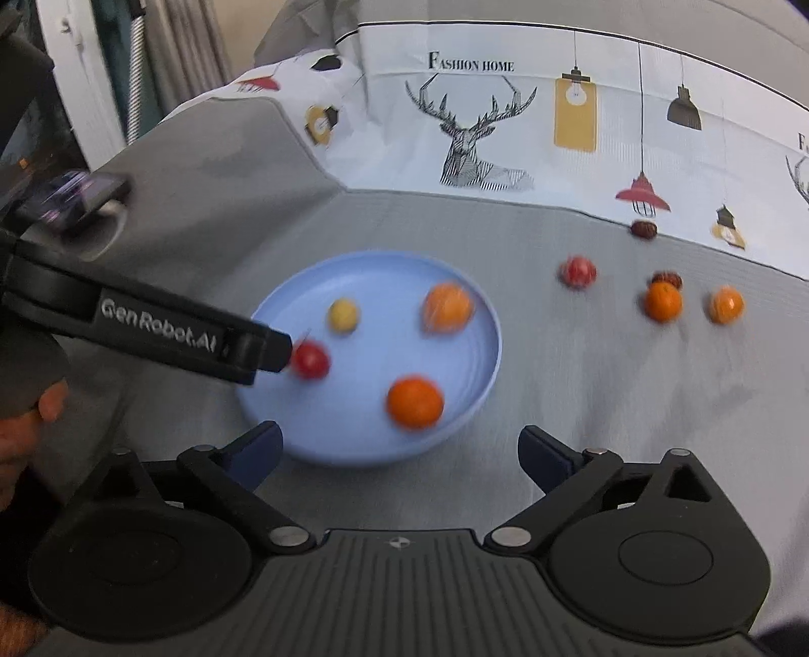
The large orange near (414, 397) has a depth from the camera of 0.233 metres.
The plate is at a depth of 0.251 metres.
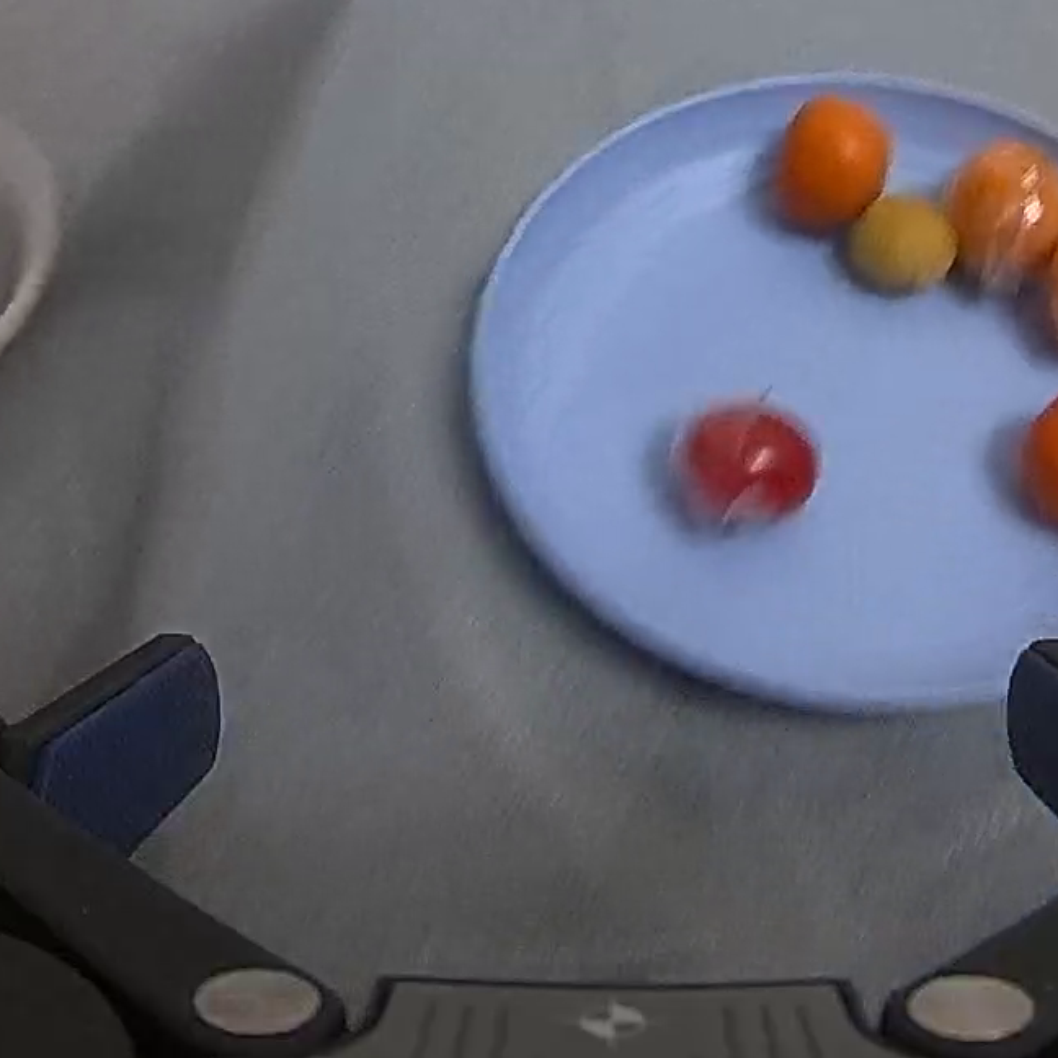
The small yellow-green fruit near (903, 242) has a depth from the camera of 0.323 metres.
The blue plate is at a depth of 0.334 metres.
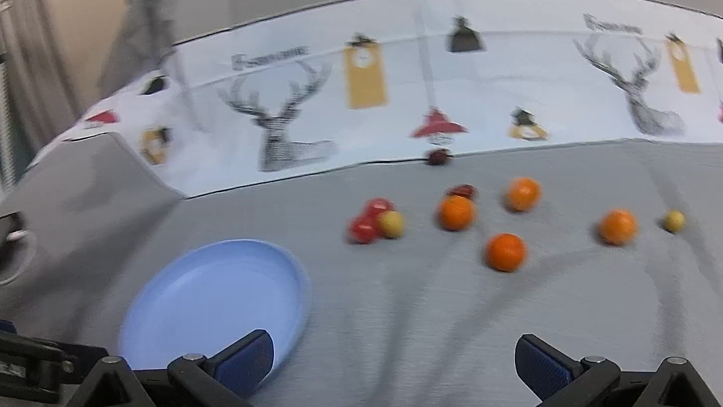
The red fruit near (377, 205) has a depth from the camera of 0.403 metres.
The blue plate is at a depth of 0.344 metres.
